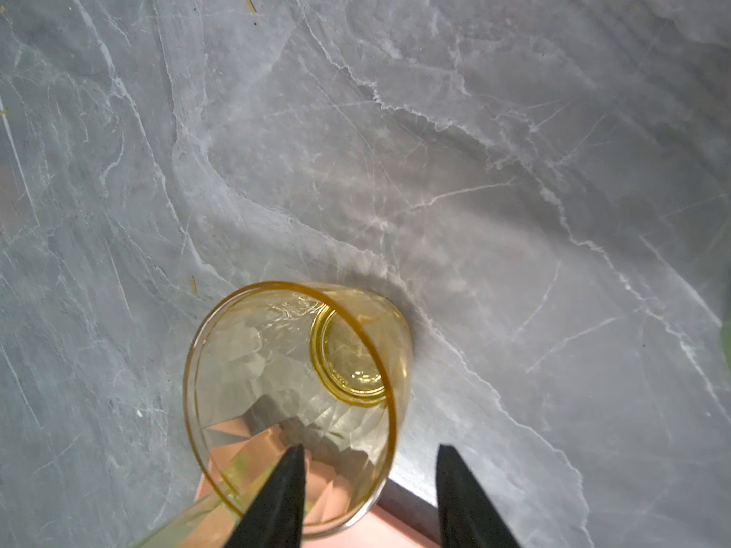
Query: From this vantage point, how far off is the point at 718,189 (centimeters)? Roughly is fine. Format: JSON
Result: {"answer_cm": 15}
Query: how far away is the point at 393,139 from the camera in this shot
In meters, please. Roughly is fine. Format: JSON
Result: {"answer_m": 0.19}
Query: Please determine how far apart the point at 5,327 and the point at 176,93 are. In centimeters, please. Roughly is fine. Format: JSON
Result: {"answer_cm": 26}
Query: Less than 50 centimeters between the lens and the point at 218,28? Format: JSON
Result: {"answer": true}
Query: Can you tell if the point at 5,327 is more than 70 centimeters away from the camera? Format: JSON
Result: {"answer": false}
